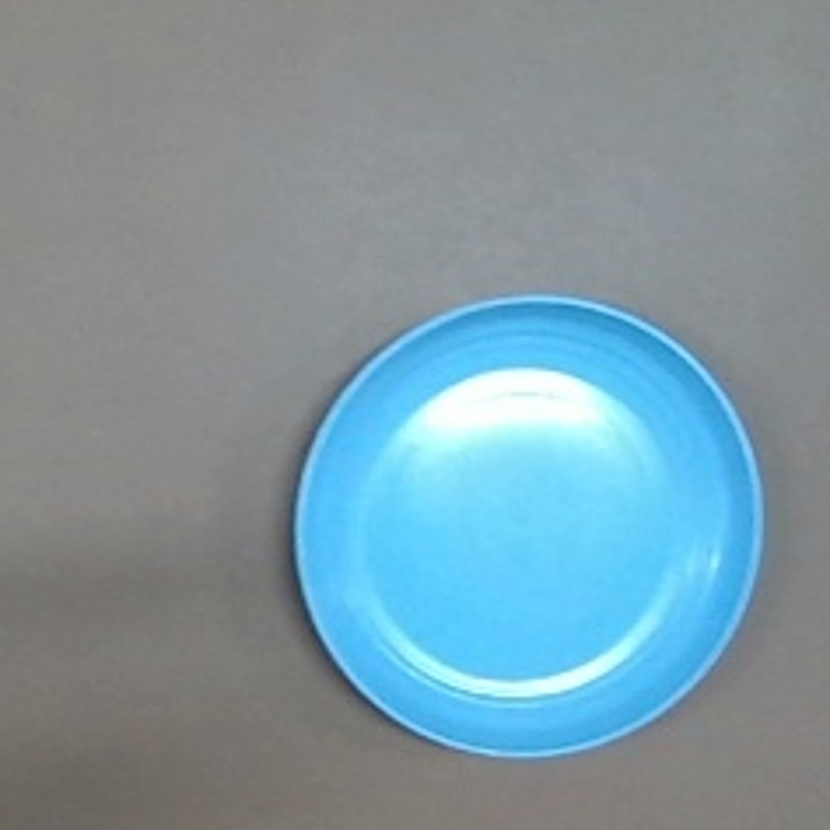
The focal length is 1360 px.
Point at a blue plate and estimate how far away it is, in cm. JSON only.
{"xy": [527, 492], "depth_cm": 58.5}
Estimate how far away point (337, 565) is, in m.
0.584
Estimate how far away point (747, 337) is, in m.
0.580
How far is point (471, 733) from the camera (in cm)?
59.0
